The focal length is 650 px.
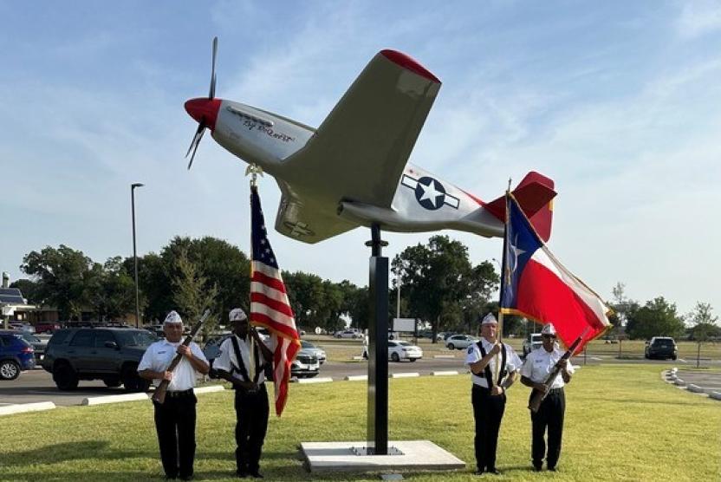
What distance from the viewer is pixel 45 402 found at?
13.3m

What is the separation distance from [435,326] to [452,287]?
5061 millimetres

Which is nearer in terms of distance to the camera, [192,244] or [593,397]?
[593,397]

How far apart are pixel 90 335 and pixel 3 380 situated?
4709mm

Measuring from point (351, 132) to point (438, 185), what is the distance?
188cm

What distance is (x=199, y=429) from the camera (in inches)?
402

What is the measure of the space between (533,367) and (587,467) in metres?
1.47

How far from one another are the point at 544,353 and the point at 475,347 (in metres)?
0.92

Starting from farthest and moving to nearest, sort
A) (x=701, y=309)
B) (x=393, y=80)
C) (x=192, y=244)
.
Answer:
(x=192, y=244), (x=701, y=309), (x=393, y=80)

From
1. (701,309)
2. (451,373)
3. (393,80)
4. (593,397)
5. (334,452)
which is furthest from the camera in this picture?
(701,309)

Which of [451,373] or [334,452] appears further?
[451,373]

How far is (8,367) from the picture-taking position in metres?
20.0

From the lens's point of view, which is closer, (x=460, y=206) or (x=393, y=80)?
(x=393, y=80)

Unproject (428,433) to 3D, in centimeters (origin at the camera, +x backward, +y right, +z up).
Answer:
(-1020, 107, -301)

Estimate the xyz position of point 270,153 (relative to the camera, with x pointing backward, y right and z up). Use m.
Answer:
(-8.61, -1.19, 1.15)

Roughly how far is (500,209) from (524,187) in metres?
0.55

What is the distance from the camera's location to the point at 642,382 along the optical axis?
21047 mm

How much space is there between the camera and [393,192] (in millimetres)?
8469

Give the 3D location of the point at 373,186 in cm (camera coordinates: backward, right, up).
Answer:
(-836, 16, 70)

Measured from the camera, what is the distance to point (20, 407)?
39.5ft

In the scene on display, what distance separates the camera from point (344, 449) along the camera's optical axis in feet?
27.9

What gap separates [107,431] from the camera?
9.91m

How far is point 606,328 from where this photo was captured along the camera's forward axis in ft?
24.2
